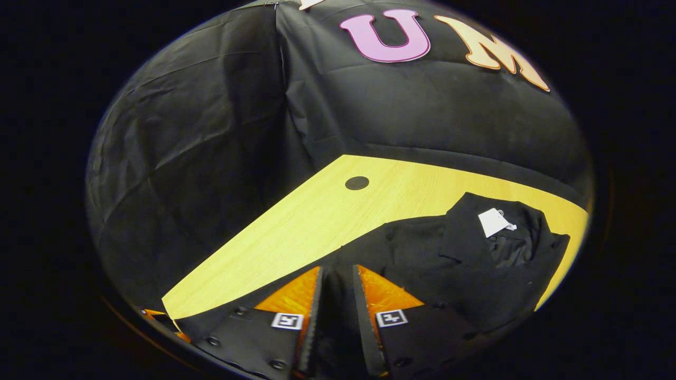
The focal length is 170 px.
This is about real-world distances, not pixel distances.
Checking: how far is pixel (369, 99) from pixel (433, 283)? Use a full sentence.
From pixel (369, 99) to pixel (433, 283) it is 54.8 cm.

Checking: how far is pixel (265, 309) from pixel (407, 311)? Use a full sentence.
From pixel (265, 309) to pixel (407, 311) it is 7.4 cm.

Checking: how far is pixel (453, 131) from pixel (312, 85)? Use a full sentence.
From pixel (453, 131) to pixel (312, 85) it is 49.5 cm.

